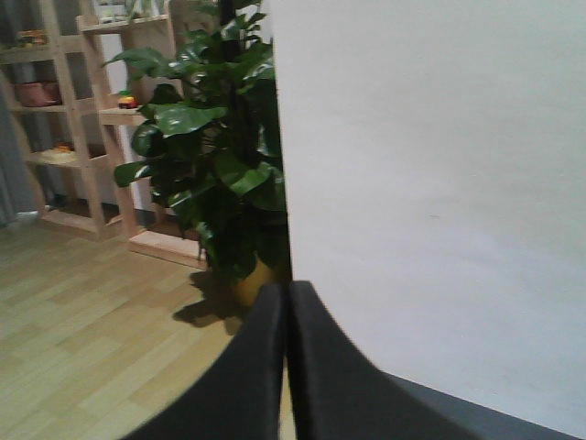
Seen from the camera, the spot at pixel column 366, row 132 lies at a depth of 88.8 cm.
Seen from the camera, the spot at pixel column 172, row 295 lies at a depth of 254.8 cm.
Seen from the camera, the spot at pixel column 509, row 370 lies at a depth of 86.7 cm.
Seen from the camera, the spot at pixel column 390, row 58 lies at a depth of 88.8 cm.
